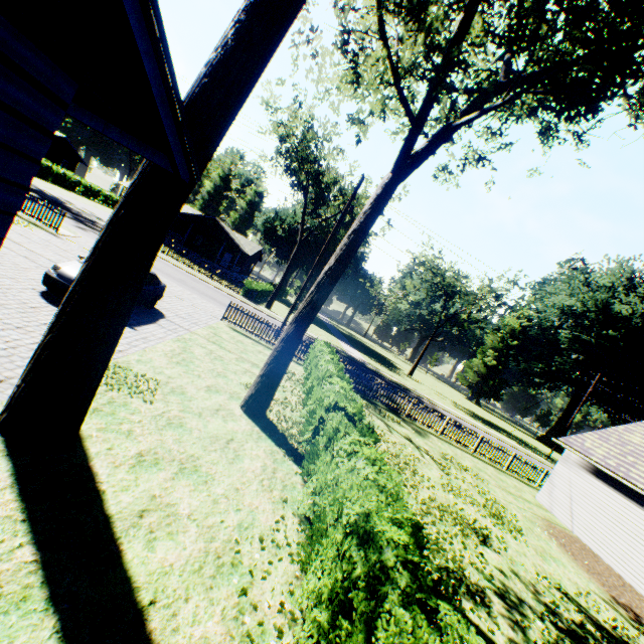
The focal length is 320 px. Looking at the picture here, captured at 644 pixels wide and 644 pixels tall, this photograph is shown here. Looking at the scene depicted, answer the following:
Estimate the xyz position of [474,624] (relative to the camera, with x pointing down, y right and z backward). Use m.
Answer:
(5.63, 2.84, -5.99)

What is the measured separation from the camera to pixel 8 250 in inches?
459

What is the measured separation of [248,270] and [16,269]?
45.9m

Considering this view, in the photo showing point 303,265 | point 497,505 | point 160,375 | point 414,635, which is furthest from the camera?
point 303,265

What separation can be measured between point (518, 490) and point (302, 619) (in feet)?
59.9

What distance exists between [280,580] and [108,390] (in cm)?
507

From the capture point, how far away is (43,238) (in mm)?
15469

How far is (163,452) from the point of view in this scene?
236 inches

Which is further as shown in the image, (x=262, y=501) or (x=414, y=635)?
(x=262, y=501)

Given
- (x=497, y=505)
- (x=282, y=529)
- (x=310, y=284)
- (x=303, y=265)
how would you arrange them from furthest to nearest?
(x=310, y=284) > (x=303, y=265) > (x=497, y=505) > (x=282, y=529)

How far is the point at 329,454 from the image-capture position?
6617mm

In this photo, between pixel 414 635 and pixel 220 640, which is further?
pixel 220 640

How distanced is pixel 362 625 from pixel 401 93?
407 inches

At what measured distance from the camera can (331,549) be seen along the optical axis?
4.71 meters

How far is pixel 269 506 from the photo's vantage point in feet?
20.0

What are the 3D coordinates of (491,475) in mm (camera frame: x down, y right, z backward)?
(8332, 9207, -17484)

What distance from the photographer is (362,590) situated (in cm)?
316

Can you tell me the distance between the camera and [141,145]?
3598 mm

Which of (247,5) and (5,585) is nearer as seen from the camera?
(5,585)

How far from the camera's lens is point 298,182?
34031 millimetres

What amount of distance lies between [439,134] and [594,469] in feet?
56.8

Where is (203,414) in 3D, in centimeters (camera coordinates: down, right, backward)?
(229, -294, -802)

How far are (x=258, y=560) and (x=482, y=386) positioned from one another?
73.5 meters
